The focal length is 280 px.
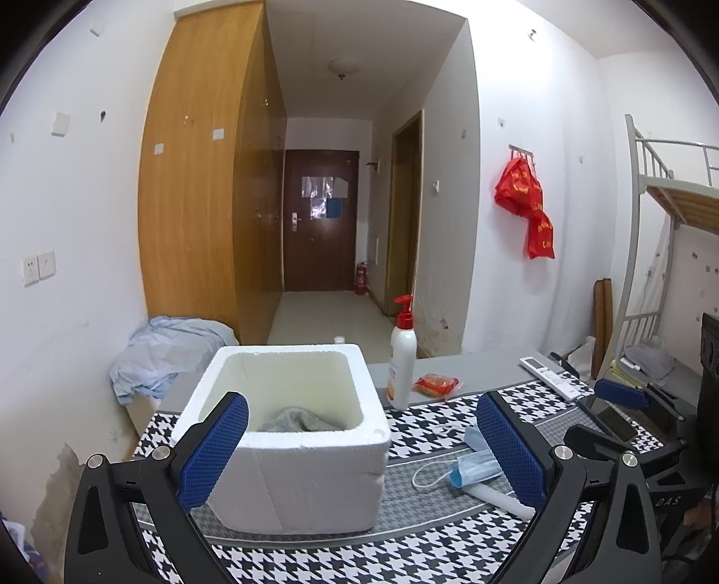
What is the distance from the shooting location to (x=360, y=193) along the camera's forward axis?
3658 millimetres

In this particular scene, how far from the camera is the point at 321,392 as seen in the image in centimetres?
34.5

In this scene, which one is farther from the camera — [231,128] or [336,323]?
[336,323]

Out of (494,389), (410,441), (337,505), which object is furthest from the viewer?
(494,389)

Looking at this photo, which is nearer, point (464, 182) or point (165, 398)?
point (165, 398)

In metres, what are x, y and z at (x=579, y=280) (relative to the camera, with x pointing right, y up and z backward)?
(1.669, 0.244, -1.623)

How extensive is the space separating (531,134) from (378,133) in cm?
241.8

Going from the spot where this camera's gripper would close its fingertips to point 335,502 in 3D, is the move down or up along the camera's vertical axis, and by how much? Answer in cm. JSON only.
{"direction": "down", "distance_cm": 13.9}

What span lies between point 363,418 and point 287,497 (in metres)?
0.102

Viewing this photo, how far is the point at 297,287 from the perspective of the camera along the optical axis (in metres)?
3.920

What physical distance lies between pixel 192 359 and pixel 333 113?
11.727ft

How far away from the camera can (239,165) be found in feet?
4.039

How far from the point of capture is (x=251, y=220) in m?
1.662

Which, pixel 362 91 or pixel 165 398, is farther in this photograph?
pixel 362 91

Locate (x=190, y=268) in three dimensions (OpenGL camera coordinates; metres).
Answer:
(-0.898, 0.231, -1.239)

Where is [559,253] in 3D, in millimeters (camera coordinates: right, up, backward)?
(1344, 404, -1503)

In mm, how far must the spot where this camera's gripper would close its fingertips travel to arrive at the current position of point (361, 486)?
139

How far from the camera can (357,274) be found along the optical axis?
12.740ft

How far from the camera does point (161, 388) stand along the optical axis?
88.6cm

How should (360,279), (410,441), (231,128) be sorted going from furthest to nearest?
(360,279) > (231,128) > (410,441)

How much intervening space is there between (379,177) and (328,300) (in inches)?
67.11

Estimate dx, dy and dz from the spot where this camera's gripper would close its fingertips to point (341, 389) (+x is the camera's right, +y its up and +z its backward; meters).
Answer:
(-0.025, -0.060, -0.200)

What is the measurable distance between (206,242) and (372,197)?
2.706m

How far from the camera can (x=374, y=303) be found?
353.0 cm

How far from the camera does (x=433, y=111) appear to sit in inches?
64.37

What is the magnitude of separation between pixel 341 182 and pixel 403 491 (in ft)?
12.661

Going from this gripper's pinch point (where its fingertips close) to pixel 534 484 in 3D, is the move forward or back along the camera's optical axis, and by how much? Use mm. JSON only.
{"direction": "back", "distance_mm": 72}
